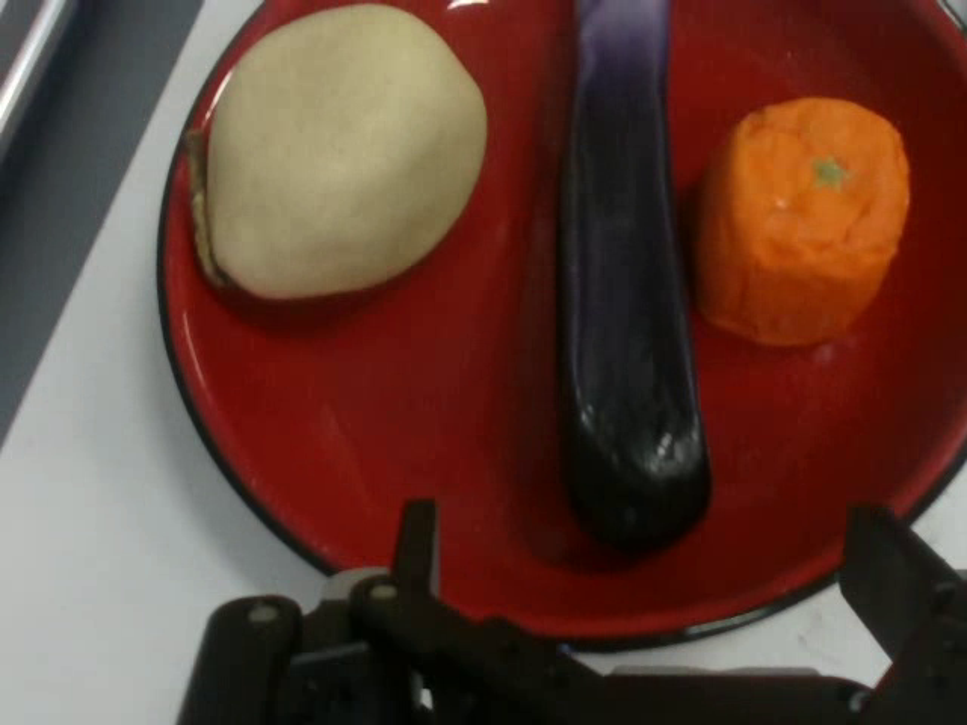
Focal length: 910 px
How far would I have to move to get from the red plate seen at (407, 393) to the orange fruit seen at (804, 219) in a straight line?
124 millimeters
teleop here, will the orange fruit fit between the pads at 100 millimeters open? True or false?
true
